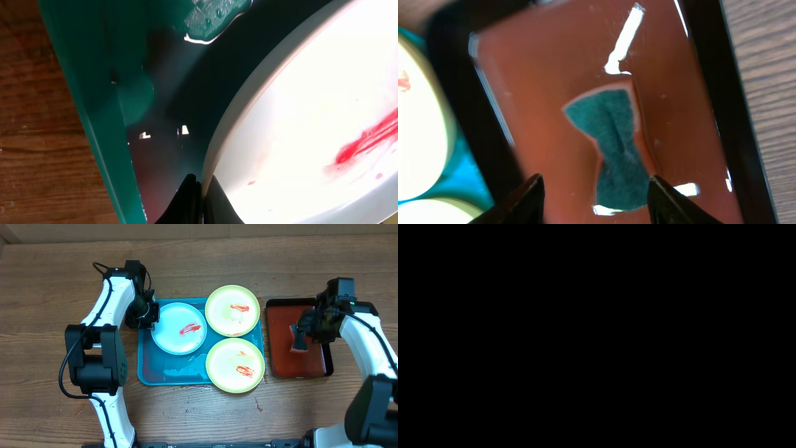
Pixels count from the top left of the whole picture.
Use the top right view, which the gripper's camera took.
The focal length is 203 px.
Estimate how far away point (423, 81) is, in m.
0.170
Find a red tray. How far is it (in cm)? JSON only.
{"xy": [553, 74], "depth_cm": 16.5}
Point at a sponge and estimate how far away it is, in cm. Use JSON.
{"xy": [612, 149], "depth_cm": 14.3}
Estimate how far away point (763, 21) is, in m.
0.133
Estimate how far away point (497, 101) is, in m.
0.180
